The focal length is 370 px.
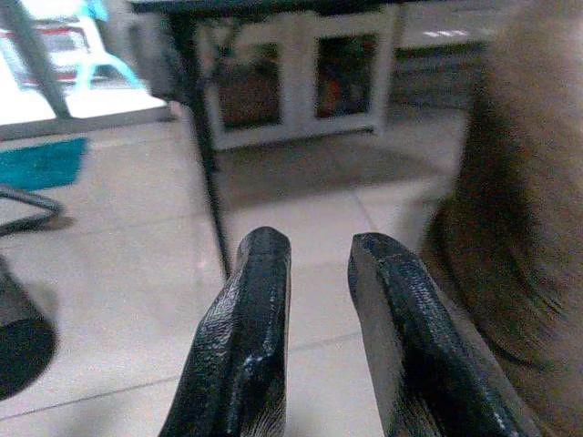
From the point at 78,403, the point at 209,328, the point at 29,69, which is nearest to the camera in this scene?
the point at 209,328

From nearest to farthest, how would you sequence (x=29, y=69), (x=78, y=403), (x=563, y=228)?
(x=563, y=228) < (x=78, y=403) < (x=29, y=69)

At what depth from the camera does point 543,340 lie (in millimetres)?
427

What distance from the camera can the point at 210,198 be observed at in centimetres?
73.9

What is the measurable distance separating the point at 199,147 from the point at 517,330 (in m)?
0.563

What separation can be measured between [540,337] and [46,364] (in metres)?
0.965

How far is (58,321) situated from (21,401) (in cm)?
18.0

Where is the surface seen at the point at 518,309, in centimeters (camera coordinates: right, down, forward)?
(27.3, 11.4, 44.3)

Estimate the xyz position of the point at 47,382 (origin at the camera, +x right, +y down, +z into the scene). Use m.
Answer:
(-0.537, 0.371, 0.809)

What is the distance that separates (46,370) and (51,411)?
0.098m

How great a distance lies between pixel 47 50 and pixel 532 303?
5.367 feet

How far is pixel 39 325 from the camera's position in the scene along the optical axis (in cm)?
86.9

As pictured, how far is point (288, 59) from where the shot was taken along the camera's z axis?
117.3cm

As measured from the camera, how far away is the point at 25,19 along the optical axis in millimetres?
1257

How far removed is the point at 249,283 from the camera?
68 millimetres

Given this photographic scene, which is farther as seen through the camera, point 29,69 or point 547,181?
point 29,69

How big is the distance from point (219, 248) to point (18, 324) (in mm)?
510

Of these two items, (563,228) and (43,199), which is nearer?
(563,228)

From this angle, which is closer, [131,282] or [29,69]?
[131,282]

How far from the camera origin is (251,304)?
63 millimetres

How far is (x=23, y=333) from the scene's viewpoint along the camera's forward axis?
85.0cm

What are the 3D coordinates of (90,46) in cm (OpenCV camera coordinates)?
(-75.5, -62.7, 137.5)

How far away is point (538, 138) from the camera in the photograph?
0.405 m
